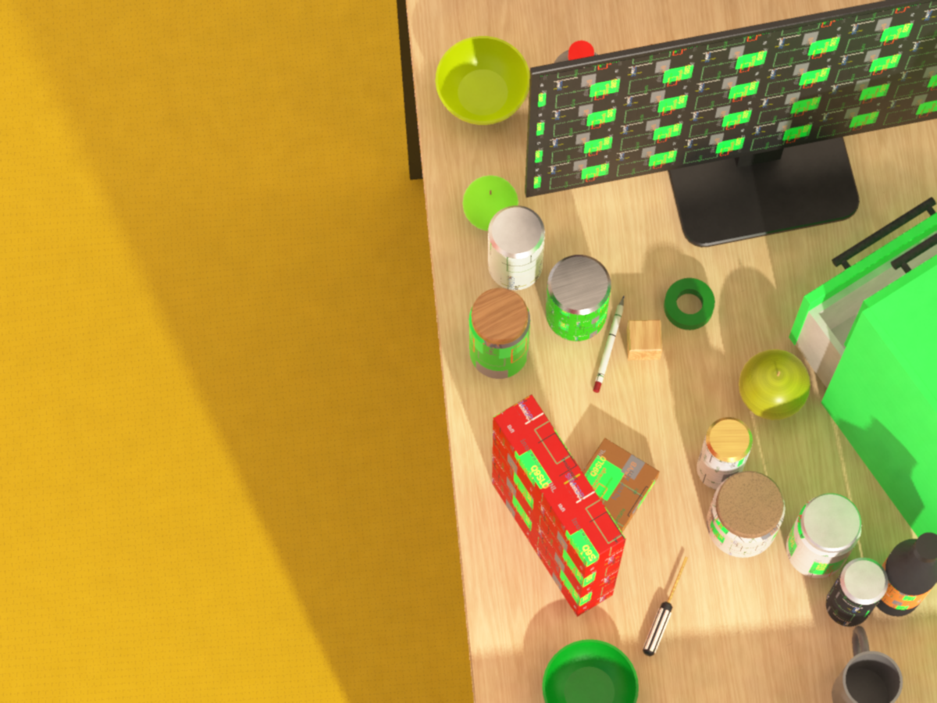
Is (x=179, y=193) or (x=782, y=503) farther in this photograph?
(x=179, y=193)

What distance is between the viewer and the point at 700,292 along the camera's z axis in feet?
9.939

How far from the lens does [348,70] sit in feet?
13.385

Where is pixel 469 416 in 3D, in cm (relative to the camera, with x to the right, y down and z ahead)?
(0.1, 7.7, 300.4)

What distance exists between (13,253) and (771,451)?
1.493 meters

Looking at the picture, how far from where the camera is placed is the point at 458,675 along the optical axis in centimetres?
378.3

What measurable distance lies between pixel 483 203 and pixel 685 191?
0.832 feet

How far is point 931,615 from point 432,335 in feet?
4.005

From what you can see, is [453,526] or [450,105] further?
[453,526]

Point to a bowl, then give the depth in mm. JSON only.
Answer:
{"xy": [482, 80], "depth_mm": 3130}

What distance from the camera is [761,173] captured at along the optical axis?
3085 millimetres

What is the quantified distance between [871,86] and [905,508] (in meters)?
0.489

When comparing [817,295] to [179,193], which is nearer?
[817,295]

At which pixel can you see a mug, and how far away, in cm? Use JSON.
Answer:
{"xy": [867, 675], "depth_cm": 290.4}

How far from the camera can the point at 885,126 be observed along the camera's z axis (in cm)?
302.8

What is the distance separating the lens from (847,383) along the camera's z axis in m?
2.870

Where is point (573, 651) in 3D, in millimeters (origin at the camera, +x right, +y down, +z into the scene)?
(120, 343, 2896)

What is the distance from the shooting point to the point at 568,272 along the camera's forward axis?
2941 mm

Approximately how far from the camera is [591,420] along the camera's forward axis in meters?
3.002
